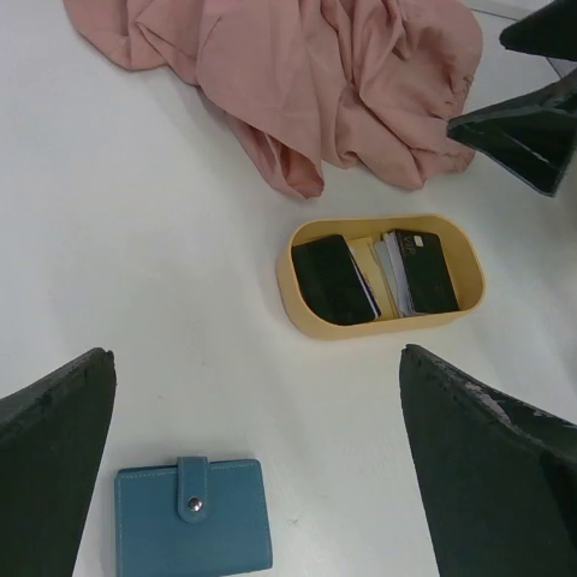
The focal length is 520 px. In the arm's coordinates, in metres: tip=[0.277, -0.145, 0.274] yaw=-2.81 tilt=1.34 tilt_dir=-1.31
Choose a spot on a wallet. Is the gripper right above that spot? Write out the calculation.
Wallet: pixel (191, 507)
Spot straight below the gripper: (170, 464)
Error right in the image ~ 0.016 m
Error up in the image ~ -0.029 m
Image right, in the arm's axes = (cos(yaw), sin(yaw)) = (cos(-2.81), sin(-2.81)) = (-0.946, -0.326)
Image up, in the arm's axes = (-sin(yaw), cos(yaw)) = (0.326, -0.946)
Move = error right * image right + error up * image up = 0.016 * (-0.946, -0.326) + (-0.029) * (0.326, -0.946) = (-0.025, 0.022) m
Target = tip + move = (0.277, -0.145) + (-0.025, 0.022) = (0.252, -0.123) m
Distance to move = sqrt((-0.025)**2 + 0.022**2) = 0.033 m
Lined up (within 0.02 m)? 0.033 >= 0.02, so no
